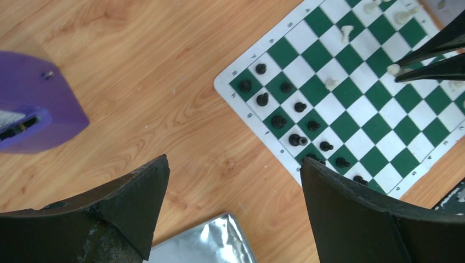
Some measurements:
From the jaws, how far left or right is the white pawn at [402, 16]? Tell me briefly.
26.1 cm to the right or so.
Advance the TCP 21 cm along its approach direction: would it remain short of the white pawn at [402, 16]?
yes
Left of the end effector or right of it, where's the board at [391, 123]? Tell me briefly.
The board at [391, 123]? right.
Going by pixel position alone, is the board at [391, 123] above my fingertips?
Yes.
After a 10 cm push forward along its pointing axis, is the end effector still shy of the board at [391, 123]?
yes
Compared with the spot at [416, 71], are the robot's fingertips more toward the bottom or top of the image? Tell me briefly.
The robot's fingertips are closer to the bottom edge than the spot at [416, 71].
